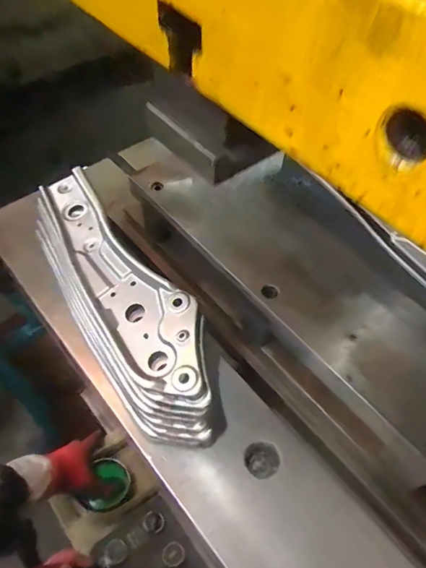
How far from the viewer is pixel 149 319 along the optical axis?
0.560 meters

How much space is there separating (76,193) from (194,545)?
22.16 inches

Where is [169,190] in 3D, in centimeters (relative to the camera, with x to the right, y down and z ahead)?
(-6.6, -14.2, 67.2)

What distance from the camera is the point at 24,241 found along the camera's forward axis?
2.756 feet

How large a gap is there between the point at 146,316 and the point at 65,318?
429 millimetres

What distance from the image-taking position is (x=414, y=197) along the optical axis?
0.187 m

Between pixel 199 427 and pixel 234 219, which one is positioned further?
pixel 234 219

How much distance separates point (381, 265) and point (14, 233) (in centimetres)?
64.2

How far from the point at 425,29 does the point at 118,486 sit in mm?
673

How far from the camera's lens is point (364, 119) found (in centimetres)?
18.6

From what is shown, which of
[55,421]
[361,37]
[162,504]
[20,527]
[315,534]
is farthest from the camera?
[55,421]

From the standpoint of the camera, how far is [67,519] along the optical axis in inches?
24.63

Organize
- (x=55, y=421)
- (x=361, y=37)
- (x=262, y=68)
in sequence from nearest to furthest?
(x=361, y=37), (x=262, y=68), (x=55, y=421)

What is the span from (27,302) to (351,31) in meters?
0.887

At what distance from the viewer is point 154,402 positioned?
0.513 metres

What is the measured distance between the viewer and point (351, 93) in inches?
7.23

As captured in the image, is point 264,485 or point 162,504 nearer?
point 264,485

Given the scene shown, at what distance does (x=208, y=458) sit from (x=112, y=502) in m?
0.187

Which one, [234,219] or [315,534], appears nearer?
[315,534]

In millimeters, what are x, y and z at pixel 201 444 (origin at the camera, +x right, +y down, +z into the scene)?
(-15, 209, 576)

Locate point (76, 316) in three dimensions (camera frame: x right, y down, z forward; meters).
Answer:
(-0.187, 0.045, 0.608)

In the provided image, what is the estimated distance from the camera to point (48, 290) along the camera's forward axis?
3.009 ft

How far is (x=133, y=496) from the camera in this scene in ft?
2.097
